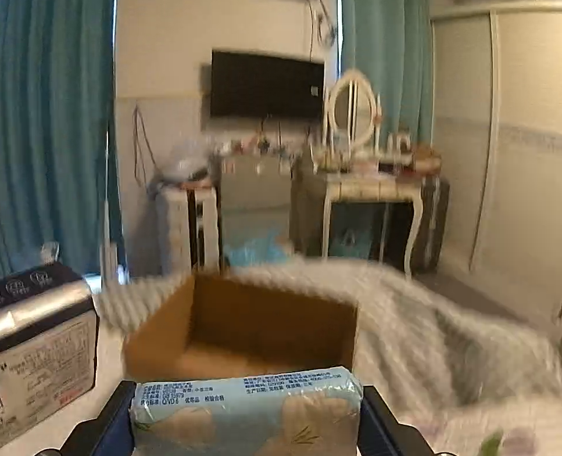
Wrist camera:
Between the open cardboard box near (243, 334) and the small light-blue flowered tissue pack near (249, 444), the distance is 0.39 m.
The dressing table near (365, 194) sits deeper in the scene than the open cardboard box near (243, 334), by 1.63 m.
Pixel (122, 422) is at a depth of 0.08 m.
A straight line from pixel (143, 97) to the dressing table near (365, 194) would be 1.41 m long.
From where the picture was taken, the small light-blue flowered tissue pack near (249, 444) is about 0.09 m away.
The camera is separated from pixel (143, 97) by 1.89 m.
For pixel (471, 437) versus pixel (6, 178), closer to the camera is pixel (471, 437).
